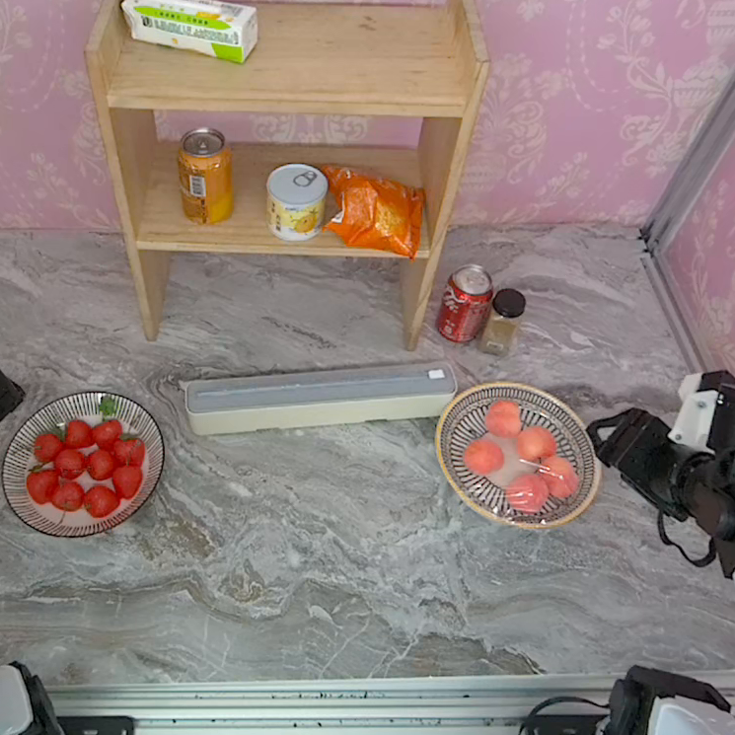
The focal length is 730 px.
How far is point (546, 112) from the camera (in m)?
1.082
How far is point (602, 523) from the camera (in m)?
0.919
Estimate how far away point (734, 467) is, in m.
0.606
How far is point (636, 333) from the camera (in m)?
1.106
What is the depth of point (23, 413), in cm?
101.2
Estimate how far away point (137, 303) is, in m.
1.025
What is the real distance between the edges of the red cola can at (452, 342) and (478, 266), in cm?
12.2
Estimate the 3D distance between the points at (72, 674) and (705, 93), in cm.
113.6
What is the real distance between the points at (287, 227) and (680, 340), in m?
0.657
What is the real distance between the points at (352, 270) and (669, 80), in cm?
52.9
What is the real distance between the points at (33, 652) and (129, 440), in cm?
26.2
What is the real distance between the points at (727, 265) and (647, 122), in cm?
24.4
